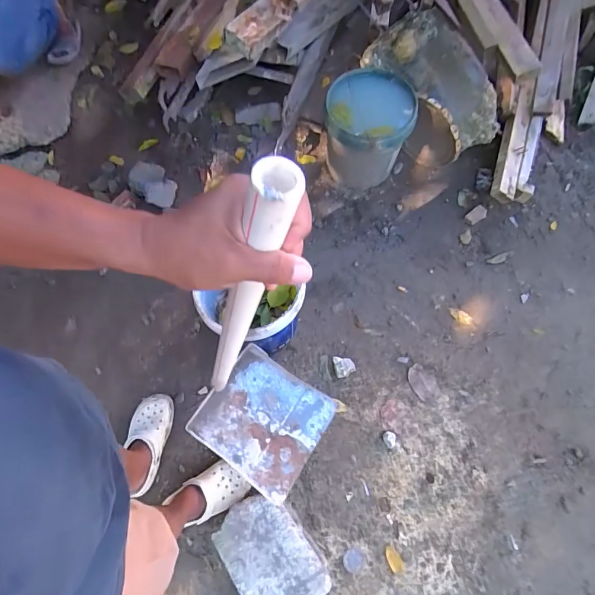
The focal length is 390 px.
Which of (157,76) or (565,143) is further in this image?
(565,143)

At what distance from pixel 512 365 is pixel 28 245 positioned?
1312mm

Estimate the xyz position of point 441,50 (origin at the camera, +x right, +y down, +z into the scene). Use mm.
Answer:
(509, -873, 1367)

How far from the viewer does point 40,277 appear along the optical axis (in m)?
1.34

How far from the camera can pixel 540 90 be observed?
1.40 meters

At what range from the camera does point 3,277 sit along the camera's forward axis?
1337mm

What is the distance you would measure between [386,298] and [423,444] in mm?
471

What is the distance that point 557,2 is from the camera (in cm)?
150.9

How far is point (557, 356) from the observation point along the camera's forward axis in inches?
48.58

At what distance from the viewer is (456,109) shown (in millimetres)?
1379

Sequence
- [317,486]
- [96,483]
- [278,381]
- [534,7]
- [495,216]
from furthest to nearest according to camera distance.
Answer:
1. [534,7]
2. [495,216]
3. [317,486]
4. [278,381]
5. [96,483]

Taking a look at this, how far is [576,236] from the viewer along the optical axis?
141.0 cm

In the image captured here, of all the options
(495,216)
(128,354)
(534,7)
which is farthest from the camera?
(534,7)

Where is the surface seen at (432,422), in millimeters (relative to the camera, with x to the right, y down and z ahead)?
(406, 378, 1168)

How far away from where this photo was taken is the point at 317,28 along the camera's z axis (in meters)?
1.37

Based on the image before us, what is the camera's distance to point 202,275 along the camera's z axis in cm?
28.1

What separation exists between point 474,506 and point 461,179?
43.86 inches

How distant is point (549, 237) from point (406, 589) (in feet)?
4.05

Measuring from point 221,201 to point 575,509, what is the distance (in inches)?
51.45

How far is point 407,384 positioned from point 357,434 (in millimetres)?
219

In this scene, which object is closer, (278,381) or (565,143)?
(278,381)

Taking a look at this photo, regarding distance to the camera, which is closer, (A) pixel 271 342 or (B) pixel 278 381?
(B) pixel 278 381

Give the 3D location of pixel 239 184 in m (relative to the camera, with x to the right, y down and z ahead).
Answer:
(-0.040, -0.079, 0.271)
